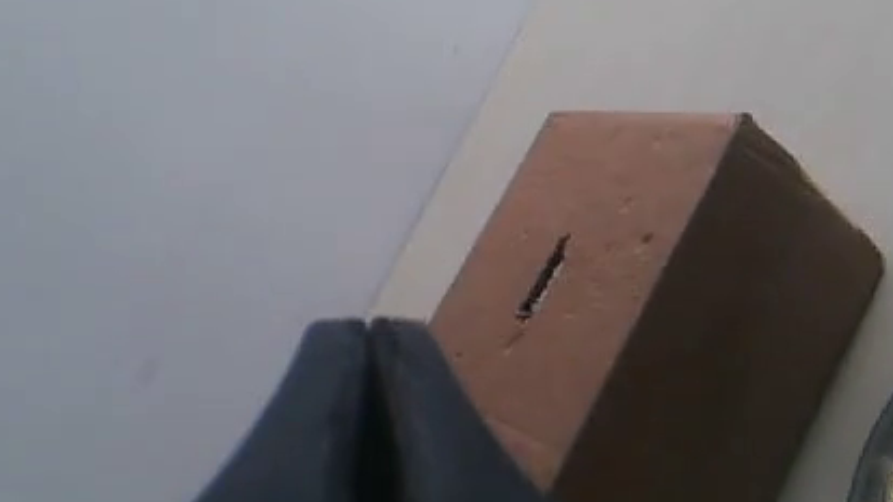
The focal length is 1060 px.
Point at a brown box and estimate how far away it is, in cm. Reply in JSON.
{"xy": [654, 308], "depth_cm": 40.8}
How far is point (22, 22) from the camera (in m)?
0.68
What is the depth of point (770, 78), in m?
0.59
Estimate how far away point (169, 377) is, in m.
0.71
